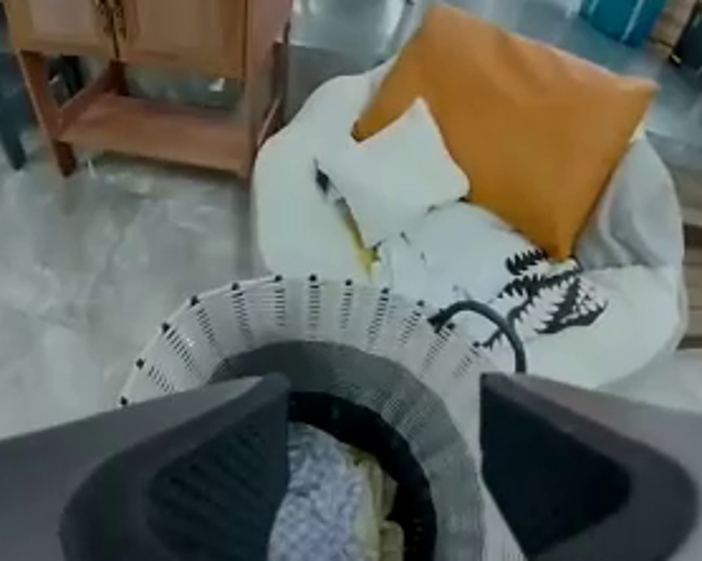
[request] Give me the range from the camera to the clothes at (x=324, y=509). Use centimetres. Tell me briefly.
[reply] 57.4 cm, roughly.
[request] Find which of the surface at (x=107, y=69) and the surface at (x=377, y=413) lies farther from the camera. Tell me briefly.
[reply] The surface at (x=107, y=69) sits farther back.
[request] Locate the basket with one point.
[reply] (x=314, y=299)
[request] Estimate the distance from the camera to the white beanbag at (x=291, y=165). Use centimetres. Tell me briefly.
[reply] I'd say 73.2 cm.
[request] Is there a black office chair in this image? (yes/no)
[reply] no
